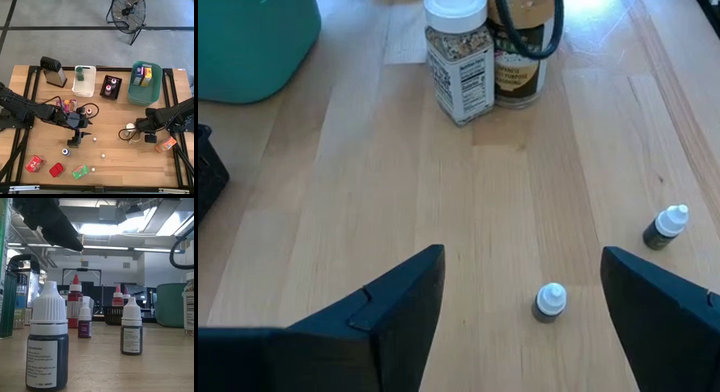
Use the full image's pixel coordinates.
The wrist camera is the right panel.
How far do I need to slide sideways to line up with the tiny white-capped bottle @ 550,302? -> Just about 2.6 centimetres right.
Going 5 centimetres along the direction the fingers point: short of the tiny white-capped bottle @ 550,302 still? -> yes
